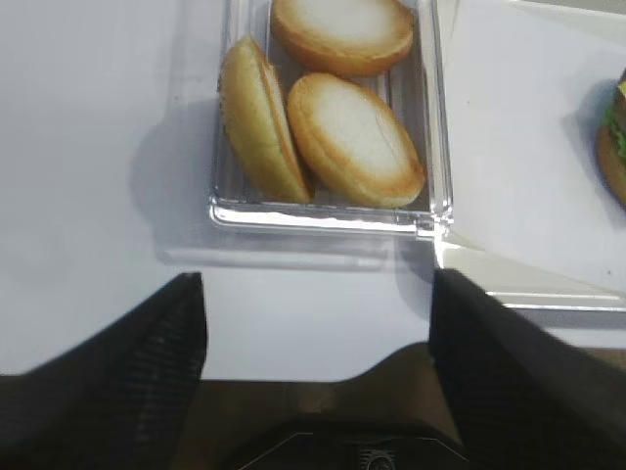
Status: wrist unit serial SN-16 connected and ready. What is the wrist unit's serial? The wrist unit's serial is SN-16.
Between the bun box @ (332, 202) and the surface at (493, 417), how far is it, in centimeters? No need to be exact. 18 cm
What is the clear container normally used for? It is normally used for holding or storing items such as food.
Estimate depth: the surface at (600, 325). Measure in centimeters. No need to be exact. 32 cm
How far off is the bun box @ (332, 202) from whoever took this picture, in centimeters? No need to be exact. 26 cm
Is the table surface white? Yes, it's white.
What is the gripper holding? Nothing.
